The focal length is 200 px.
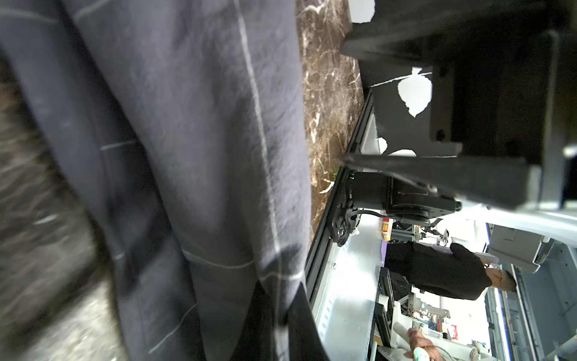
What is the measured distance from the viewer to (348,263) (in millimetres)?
418

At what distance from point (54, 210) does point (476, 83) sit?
0.686 ft

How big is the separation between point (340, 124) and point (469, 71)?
0.839 feet

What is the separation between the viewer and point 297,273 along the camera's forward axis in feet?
0.243

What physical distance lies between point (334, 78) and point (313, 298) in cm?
32.5

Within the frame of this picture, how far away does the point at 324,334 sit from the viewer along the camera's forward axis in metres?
0.314

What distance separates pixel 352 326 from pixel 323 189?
0.336m

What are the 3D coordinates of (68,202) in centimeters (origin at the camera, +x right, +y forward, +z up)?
(-8.9, 8.2, -1.0)

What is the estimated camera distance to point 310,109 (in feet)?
0.890

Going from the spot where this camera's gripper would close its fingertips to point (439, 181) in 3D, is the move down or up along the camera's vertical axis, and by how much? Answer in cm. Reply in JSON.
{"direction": "up", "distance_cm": 4.8}

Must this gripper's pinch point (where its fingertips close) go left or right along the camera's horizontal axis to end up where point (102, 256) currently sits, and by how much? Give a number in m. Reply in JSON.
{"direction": "left", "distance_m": 0.085}

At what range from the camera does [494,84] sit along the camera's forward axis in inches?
4.02

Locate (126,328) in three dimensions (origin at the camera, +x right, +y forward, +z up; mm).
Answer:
(-78, 98, -70)

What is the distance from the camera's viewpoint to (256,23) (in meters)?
0.051

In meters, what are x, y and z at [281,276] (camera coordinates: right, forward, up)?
(-0.001, 0.074, -0.034)

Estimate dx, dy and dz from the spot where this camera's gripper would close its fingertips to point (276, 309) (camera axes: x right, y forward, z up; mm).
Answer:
(-3, -24, 6)

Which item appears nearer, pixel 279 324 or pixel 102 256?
pixel 279 324

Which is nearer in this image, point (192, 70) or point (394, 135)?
point (192, 70)

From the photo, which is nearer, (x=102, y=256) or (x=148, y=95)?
(x=148, y=95)

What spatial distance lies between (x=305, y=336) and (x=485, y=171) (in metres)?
0.090

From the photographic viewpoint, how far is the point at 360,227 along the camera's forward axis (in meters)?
0.488

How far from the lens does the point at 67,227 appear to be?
8.3 cm

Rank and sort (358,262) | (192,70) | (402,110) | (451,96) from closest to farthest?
(192,70)
(451,96)
(358,262)
(402,110)

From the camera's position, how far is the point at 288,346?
2.44 inches

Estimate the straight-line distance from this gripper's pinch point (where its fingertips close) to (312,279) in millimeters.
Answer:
211

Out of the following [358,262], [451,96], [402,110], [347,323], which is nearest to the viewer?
[451,96]

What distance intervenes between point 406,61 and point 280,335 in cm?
15.0
